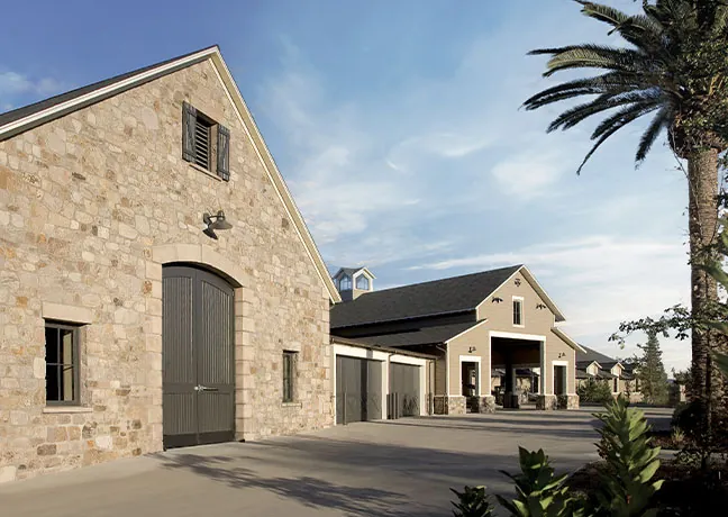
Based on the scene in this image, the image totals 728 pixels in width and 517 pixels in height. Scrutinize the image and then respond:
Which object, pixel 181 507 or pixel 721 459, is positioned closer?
pixel 181 507

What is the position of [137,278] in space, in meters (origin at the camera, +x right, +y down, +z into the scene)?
(-4.05, 0.35, 12.20)

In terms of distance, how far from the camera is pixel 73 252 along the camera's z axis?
35.8 feet

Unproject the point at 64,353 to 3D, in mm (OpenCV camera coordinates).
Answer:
(-4755, 1508, 10836)

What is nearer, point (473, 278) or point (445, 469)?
point (445, 469)

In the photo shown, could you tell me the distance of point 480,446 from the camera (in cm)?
1441

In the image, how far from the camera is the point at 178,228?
13234mm

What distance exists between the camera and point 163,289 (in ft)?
42.8

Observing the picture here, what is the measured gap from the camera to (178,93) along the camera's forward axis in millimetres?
13578

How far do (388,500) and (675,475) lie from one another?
3.77 meters

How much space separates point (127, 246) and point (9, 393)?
3319mm

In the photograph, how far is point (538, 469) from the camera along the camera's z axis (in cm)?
283

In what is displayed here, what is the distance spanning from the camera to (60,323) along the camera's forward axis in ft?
35.2

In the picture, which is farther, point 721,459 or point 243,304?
point 243,304

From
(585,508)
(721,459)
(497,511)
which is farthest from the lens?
(721,459)

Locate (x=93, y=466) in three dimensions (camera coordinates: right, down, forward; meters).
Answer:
(-4.25, 3.28, 10.74)

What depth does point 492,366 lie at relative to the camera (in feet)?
139

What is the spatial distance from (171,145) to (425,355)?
60.6ft

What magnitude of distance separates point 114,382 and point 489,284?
82.2ft

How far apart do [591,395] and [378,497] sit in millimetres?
39910

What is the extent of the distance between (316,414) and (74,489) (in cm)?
932

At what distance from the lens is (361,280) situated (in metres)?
43.8

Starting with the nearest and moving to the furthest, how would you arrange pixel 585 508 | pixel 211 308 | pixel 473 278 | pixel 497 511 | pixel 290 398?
pixel 585 508, pixel 497 511, pixel 211 308, pixel 290 398, pixel 473 278
